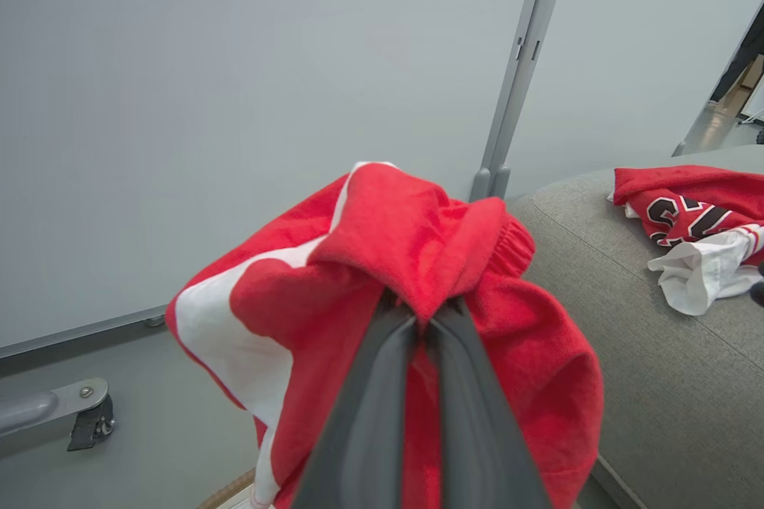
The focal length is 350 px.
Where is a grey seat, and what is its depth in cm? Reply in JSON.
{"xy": [732, 421], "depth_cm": 29.9}
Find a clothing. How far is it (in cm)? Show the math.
Pixel: (732, 218)
Edge pixels: (737, 172), (737, 294)
Size in pixels = 294 − 172 = 122 px
True size ≈ 12.3 cm
Distance = focal length × true size / size in pixels = 350 × 12.3 / 122 = 35.3 cm
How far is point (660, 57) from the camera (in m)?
0.882
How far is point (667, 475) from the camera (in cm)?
34.6
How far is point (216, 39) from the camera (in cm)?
38.9
